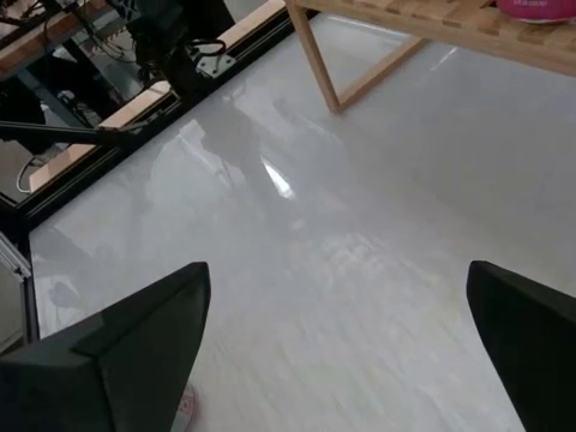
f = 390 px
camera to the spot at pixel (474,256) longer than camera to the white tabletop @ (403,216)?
no

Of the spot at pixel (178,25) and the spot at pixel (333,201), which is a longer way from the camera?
spot at pixel (178,25)

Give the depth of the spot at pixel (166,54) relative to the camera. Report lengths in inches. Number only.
24.7

